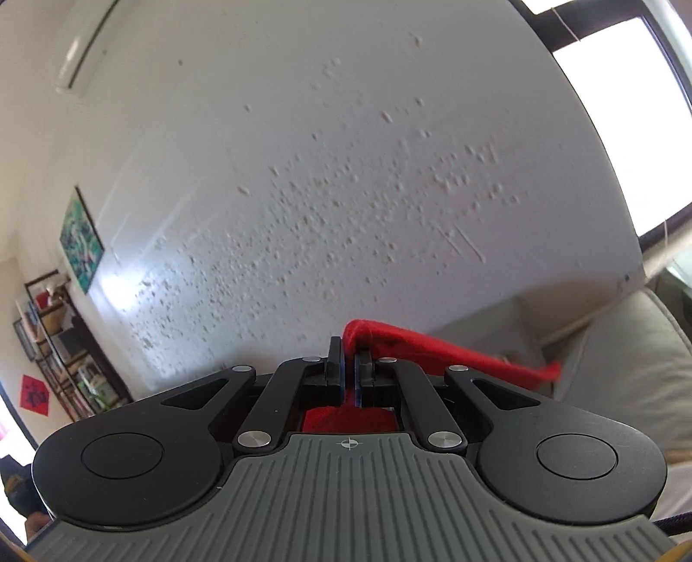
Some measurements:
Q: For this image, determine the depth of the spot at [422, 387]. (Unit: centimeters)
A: 8.0 cm
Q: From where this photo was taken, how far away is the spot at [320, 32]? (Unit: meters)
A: 0.594 m
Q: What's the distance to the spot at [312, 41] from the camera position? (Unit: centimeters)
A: 60.9 cm
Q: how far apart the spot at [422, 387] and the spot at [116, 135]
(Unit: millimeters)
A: 1358 mm
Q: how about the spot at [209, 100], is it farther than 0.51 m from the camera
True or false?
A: True
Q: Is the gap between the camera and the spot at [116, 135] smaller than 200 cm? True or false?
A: True
